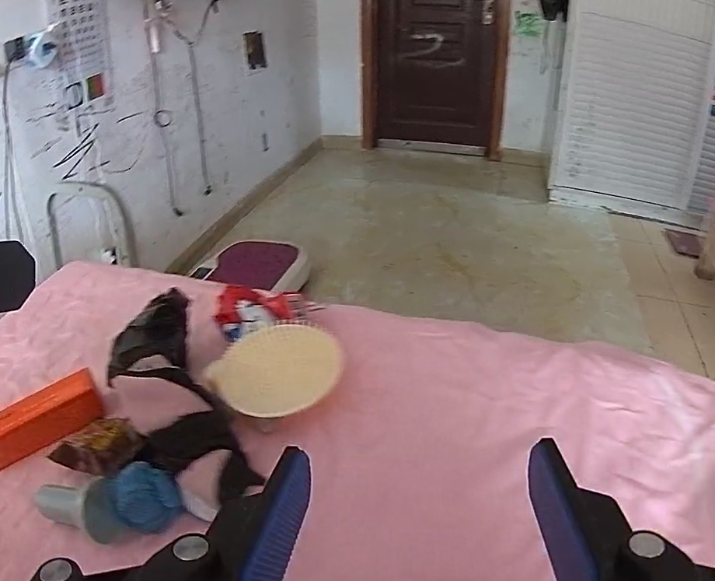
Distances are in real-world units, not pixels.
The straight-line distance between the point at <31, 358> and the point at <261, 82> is 2.22 metres.
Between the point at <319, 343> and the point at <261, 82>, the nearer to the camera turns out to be the point at <319, 343>.
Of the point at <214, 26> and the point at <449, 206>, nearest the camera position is the point at <214, 26>.
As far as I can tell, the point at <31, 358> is 0.30 metres from the camera.
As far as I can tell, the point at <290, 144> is 2.68 metres from the camera.
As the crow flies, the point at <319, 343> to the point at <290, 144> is 2.59 metres.
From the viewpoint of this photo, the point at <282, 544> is 0.09 metres away.
